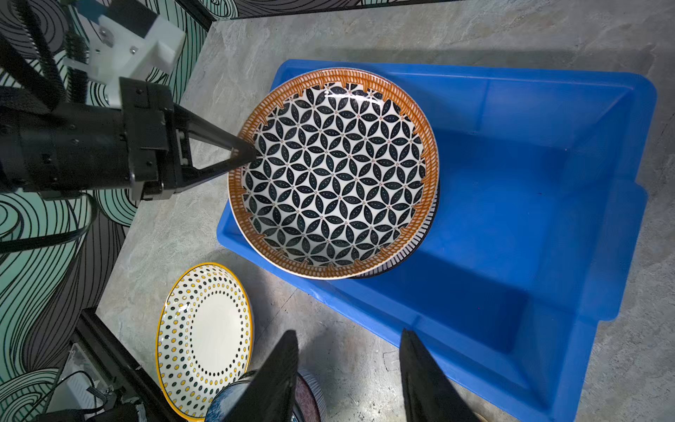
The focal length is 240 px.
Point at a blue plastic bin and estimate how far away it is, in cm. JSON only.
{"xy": [509, 283], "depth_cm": 25.0}
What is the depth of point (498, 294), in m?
0.252
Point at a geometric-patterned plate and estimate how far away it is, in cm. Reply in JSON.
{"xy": [205, 327], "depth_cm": 40.1}
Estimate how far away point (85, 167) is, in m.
0.157
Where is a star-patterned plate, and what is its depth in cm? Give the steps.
Location: (331, 198)
Opposite edges: (309, 277), (360, 70)
Size in the image = √((360 - 309)² + (277 - 70)²) = 213 px
Real size ≈ 20.2 cm
Depth = focal length × real size / size in the image = 240 × 20.2 / 213 = 22.8 cm
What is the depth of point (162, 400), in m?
0.407
